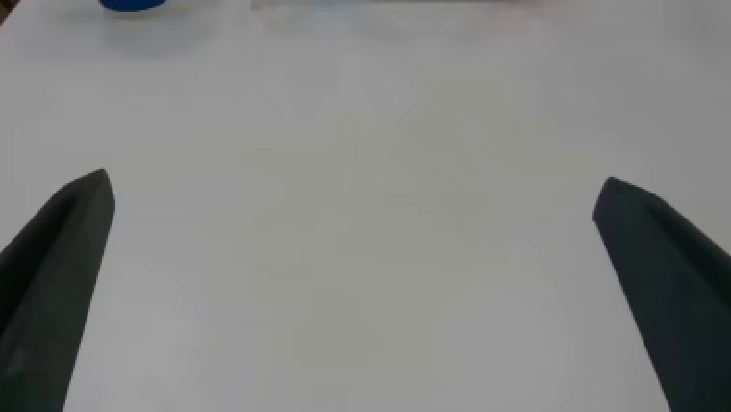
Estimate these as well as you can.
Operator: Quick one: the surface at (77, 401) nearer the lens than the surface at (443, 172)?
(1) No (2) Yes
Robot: (2) Yes
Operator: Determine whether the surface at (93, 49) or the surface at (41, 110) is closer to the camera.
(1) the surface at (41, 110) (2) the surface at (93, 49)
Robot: (1) the surface at (41, 110)
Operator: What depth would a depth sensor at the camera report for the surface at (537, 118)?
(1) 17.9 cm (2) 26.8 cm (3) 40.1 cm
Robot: (3) 40.1 cm
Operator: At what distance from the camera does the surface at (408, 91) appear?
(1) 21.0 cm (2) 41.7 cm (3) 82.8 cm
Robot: (2) 41.7 cm
